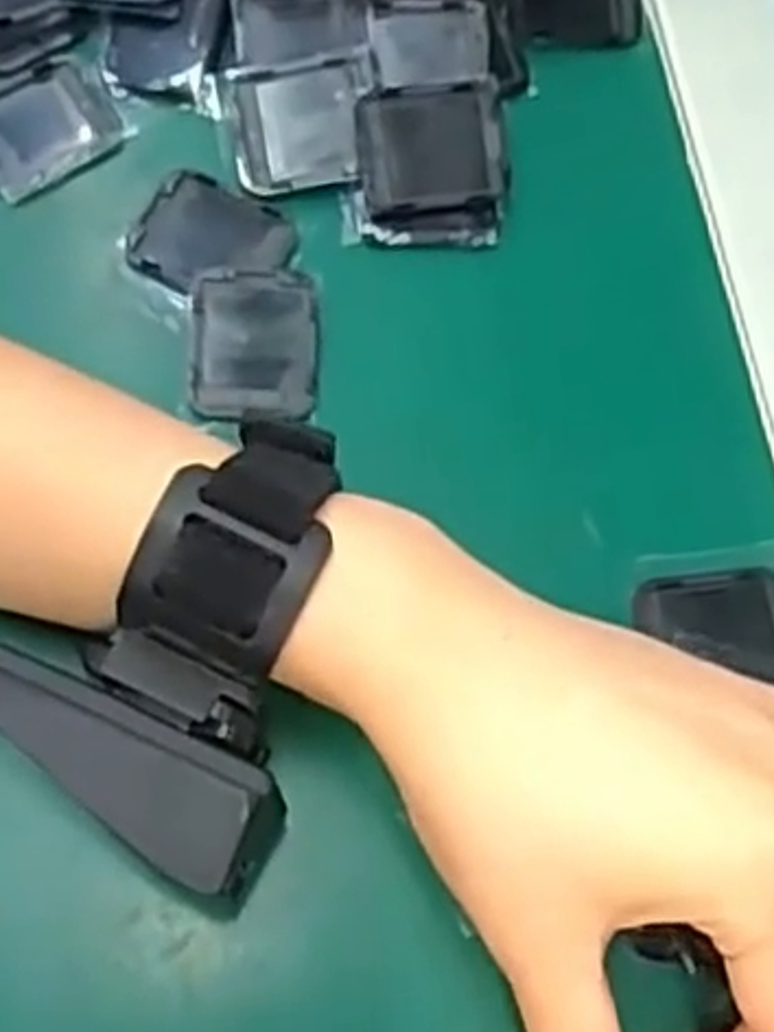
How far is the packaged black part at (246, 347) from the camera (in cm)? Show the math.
Edge pixels: (252, 271), (252, 420)
True size ≈ 3.8 cm
Size in the image = 420 - 271 = 149 px
Focal length ≈ 1360 px
Depth = focal length * true size / size in the image = 1360 * 3.8 / 149 = 34.7 cm
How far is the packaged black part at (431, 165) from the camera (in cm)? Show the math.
Edge pixels: (431, 86), (431, 247)
True size ≈ 4.3 cm
Size in the image = 247 - 86 = 161 px
Depth = focal length * true size / size in the image = 1360 * 4.3 / 161 = 36.3 cm
